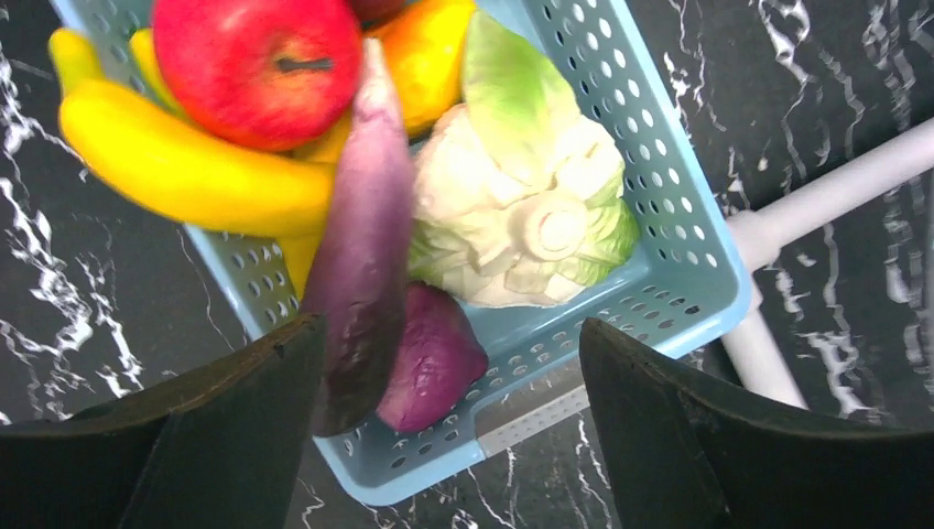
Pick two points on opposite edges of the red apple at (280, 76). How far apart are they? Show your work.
True size ≈ 7.0 cm
Edges: (161, 76), (358, 76)
Size in the image = 358 − 161 = 197 px
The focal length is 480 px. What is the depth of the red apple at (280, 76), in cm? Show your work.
Distance = focal length × true size ÷ size in the image = 480 × 7.0 ÷ 197 = 17.1 cm
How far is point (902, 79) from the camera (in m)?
0.288
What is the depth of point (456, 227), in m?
0.212
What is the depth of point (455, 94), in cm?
22.7
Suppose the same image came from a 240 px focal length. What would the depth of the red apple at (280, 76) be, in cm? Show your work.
Distance = focal length × true size ÷ size in the image = 240 × 7.0 ÷ 197 = 8.5 cm
